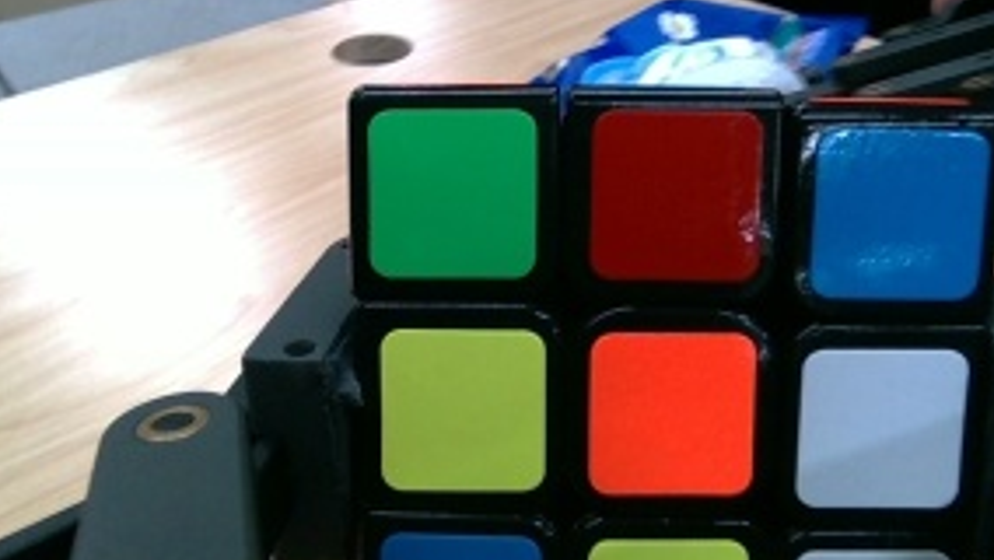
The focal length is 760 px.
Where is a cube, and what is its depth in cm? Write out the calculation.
Pixel: (673, 386)
Opposite edges: (358, 385), (988, 385)
Size in pixels = 988 - 358 = 630 px
True size ≈ 6.2 cm
Distance from the camera = focal length · true size / size in pixels = 760 · 6.2 / 630 = 7.5 cm
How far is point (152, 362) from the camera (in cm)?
26.3
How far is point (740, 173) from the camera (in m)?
0.07
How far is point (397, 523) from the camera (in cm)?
7.7
